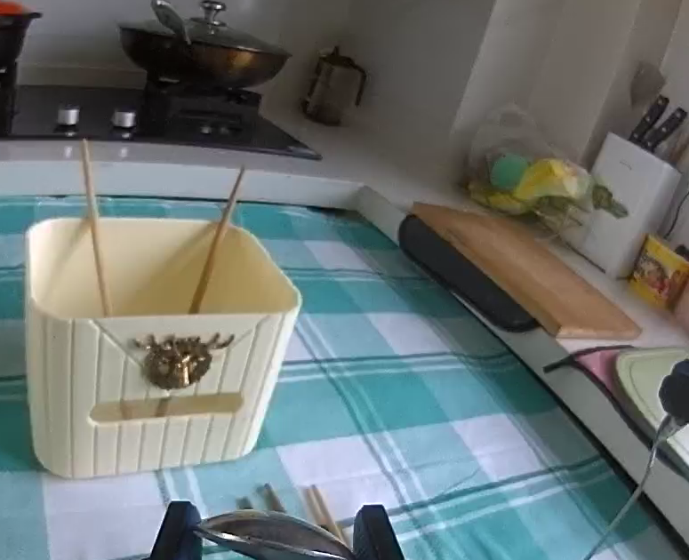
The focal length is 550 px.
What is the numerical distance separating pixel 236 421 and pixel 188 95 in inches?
28.78

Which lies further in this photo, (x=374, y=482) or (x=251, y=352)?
(x=374, y=482)

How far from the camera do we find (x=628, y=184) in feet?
3.03

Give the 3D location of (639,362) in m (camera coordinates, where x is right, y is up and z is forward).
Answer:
(0.361, -0.083, 0.594)

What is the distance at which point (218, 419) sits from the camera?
334mm

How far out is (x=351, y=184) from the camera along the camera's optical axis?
0.87 metres

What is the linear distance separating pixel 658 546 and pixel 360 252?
1.763ft

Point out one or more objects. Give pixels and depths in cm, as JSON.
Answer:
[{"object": "spoon", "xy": [278, 544], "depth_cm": 11.1}]

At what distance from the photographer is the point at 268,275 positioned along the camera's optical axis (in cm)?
36.7

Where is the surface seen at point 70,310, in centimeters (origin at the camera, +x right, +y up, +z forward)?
(-19.3, -1.7, 35.6)

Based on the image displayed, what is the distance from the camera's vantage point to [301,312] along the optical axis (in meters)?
0.58

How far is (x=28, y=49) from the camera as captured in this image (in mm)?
979

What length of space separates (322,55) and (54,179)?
90.3 centimetres

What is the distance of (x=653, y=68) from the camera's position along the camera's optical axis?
0.97 meters

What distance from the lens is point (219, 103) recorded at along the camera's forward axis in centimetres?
93.5

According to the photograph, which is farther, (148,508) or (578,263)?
(578,263)

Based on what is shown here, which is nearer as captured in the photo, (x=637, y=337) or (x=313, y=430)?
(x=313, y=430)
